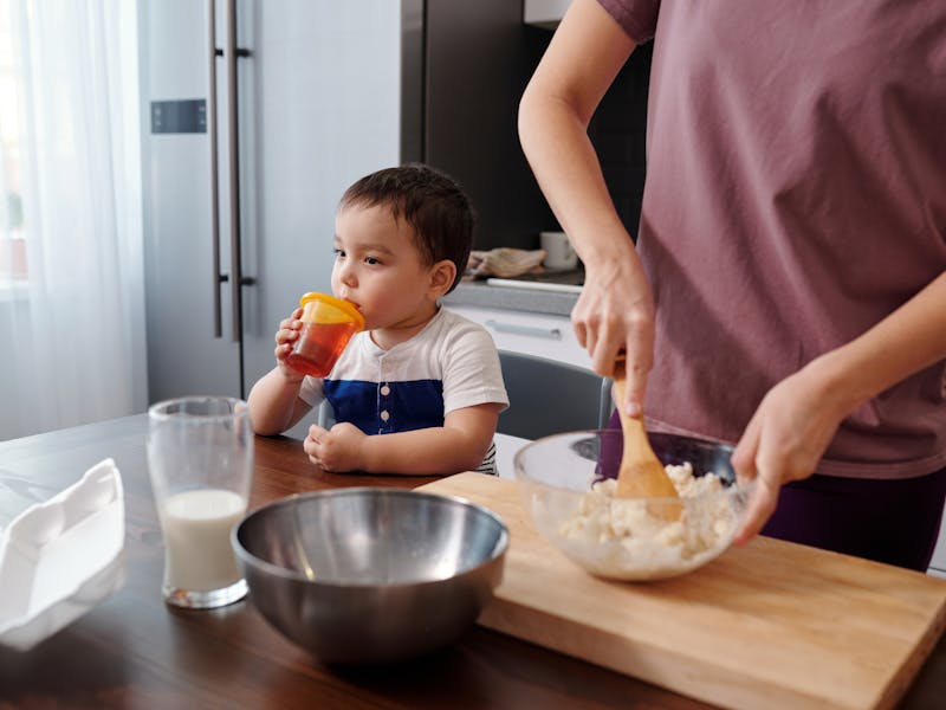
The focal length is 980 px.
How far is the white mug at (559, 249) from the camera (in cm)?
299.4
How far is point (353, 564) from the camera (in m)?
0.734
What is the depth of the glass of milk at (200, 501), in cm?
75.5
